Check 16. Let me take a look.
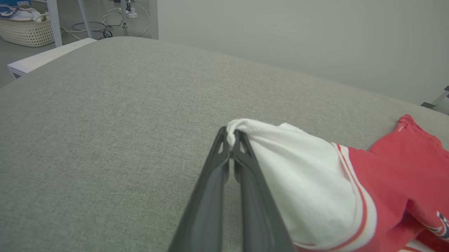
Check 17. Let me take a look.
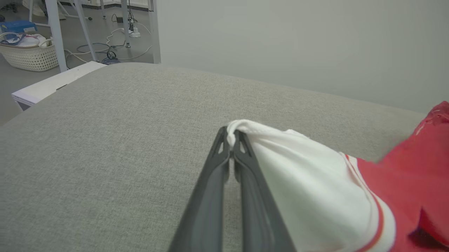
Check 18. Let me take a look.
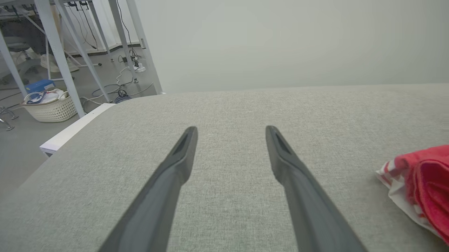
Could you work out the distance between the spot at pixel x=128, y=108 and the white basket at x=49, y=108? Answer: 43.7 inches
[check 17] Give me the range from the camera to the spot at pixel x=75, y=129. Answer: 8.6 inches
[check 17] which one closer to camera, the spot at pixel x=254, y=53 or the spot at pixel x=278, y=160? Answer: the spot at pixel x=278, y=160
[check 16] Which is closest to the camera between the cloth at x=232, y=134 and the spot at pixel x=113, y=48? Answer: the cloth at x=232, y=134
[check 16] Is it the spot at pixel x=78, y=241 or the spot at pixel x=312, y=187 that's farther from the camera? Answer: the spot at pixel x=78, y=241
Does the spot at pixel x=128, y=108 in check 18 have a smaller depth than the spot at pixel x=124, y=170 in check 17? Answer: no
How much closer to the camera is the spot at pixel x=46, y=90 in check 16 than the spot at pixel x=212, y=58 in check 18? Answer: 15.8 inches
